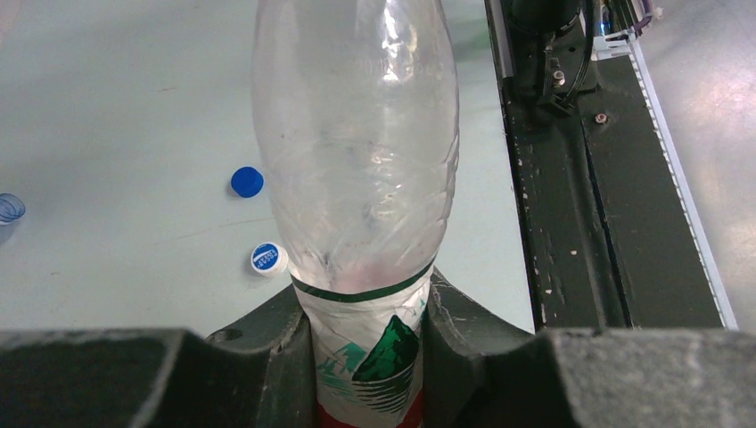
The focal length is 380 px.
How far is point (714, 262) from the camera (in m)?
0.284
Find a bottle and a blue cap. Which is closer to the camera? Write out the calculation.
Bottle: pixel (355, 94), depth ≈ 7.6 cm
Blue cap: pixel (248, 180), depth ≈ 38.3 cm
Compare the depths: 7.6 < 38.3
Closer to the camera: bottle
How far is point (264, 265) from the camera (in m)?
0.337
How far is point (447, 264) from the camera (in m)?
0.322
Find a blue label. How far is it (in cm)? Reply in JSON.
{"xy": [266, 253], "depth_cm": 34.0}
